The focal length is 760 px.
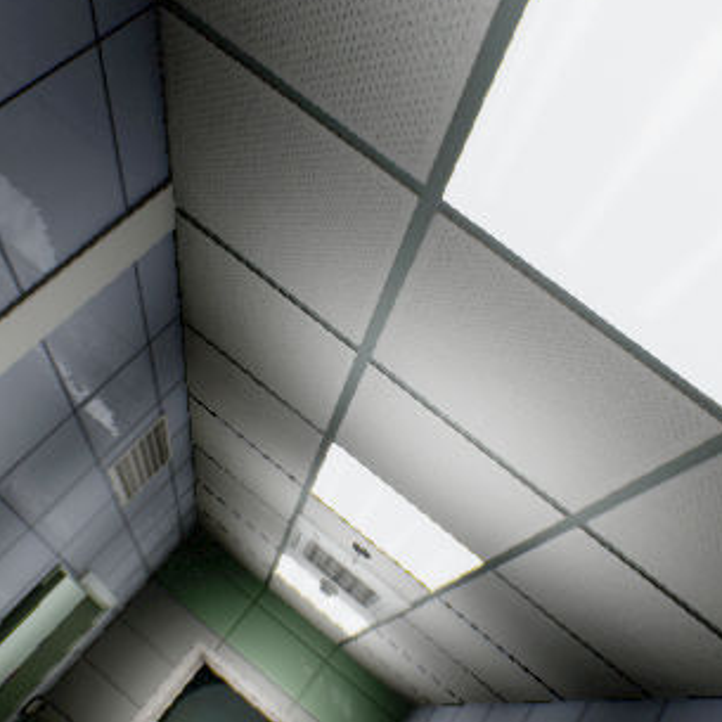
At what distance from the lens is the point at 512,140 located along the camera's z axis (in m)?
1.71

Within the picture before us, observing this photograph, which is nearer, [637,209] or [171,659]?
[637,209]

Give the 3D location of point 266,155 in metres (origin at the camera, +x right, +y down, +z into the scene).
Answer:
(-0.29, -0.64, 2.37)

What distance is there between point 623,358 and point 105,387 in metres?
2.63

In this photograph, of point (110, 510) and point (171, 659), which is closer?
point (110, 510)

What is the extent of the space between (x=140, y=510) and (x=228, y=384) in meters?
2.20

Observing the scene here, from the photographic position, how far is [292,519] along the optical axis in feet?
18.2

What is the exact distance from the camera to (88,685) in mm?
7603

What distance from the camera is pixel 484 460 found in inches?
115

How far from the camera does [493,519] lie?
10.7ft

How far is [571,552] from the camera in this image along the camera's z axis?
3002mm

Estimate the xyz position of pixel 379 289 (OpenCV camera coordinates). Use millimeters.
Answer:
(64, -235, 2513)

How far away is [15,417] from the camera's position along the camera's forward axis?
318 centimetres

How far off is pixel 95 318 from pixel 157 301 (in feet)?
1.46

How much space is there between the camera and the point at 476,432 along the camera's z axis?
2.79m

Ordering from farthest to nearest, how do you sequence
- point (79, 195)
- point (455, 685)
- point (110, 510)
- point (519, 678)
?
point (455, 685), point (110, 510), point (519, 678), point (79, 195)

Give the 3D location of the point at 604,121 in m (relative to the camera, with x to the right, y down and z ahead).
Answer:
(0.49, -0.48, 1.52)

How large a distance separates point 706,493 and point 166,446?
391cm

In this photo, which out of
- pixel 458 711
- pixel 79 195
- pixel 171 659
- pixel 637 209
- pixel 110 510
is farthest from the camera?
pixel 171 659

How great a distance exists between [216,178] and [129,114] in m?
0.36

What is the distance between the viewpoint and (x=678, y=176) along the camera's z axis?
59.1 inches

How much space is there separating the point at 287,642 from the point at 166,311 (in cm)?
540

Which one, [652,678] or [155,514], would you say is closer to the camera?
[652,678]
